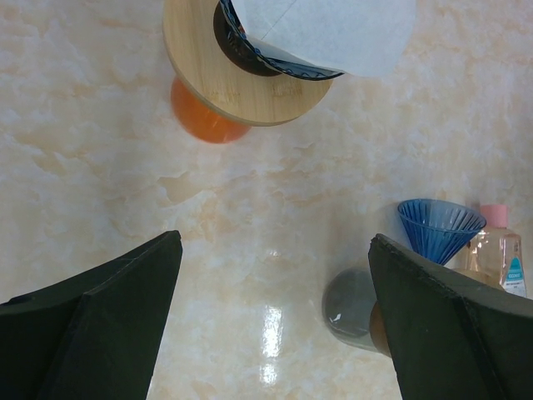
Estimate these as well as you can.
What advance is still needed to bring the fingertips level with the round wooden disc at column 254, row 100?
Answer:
Roughly 3.9 inches ahead of the tips.
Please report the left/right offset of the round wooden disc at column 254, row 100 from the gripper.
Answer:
Roughly 0.5 inches left.
